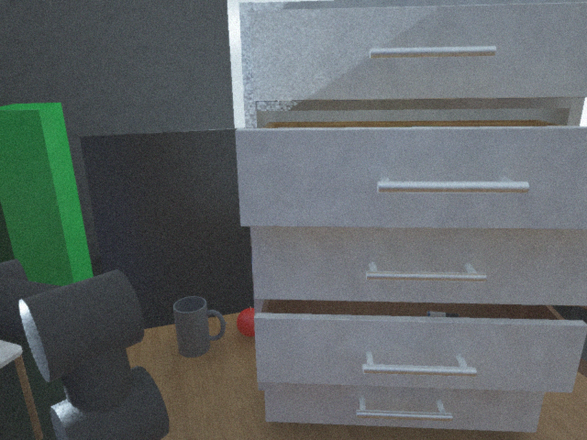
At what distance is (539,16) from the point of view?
18.96 inches

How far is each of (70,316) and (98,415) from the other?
5.05 inches

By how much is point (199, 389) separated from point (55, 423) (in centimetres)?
28.3

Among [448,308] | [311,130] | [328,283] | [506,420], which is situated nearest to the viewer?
[311,130]

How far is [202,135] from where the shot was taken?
1221 mm

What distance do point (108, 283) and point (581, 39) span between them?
628 millimetres

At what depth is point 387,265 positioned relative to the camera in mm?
526

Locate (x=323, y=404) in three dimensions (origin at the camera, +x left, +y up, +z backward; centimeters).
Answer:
(-4.6, -28.6, -65.8)

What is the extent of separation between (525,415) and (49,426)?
203.4 centimetres

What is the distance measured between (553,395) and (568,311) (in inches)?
58.21

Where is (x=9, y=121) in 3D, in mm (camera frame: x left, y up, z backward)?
(1504, 522, -2251)

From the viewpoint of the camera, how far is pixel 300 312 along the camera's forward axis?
752 millimetres

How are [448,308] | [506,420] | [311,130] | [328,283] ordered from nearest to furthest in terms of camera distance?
1. [311,130]
2. [328,283]
3. [506,420]
4. [448,308]

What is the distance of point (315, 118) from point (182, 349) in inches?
21.21

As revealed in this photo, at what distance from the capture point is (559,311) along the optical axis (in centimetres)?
201.6

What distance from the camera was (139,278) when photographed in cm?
129.5

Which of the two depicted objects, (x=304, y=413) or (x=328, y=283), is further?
(x=304, y=413)

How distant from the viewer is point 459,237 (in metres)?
0.509

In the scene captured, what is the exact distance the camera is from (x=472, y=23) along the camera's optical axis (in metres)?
0.489

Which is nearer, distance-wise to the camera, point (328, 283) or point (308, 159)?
point (308, 159)

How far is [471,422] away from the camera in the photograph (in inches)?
25.59

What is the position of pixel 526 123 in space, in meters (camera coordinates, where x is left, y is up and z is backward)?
(-0.351, 0.145, -0.639)

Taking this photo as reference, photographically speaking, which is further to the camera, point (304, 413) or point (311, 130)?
point (304, 413)
